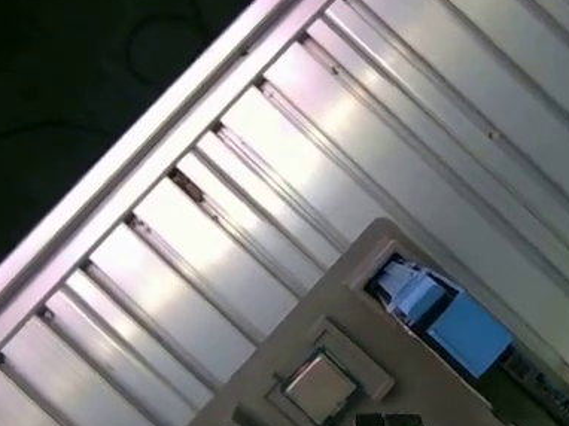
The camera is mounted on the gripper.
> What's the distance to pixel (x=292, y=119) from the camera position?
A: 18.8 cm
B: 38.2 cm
B: 38.2 cm
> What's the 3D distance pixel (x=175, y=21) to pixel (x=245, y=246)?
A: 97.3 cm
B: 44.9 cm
A: 97.3 cm
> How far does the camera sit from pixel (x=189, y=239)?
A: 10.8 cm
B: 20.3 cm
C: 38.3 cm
C: 38.3 cm
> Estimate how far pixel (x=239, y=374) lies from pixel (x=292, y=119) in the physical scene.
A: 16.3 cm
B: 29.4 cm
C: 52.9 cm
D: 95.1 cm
A: 16.3 cm
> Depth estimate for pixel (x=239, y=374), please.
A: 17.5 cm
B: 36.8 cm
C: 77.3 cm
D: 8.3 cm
B: 36.8 cm
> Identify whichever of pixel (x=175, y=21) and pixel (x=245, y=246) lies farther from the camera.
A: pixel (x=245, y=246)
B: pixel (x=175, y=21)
B: pixel (x=175, y=21)
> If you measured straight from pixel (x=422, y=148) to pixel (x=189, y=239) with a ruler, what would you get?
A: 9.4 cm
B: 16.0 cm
B: 16.0 cm
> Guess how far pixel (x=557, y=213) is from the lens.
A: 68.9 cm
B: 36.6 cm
B: 36.6 cm
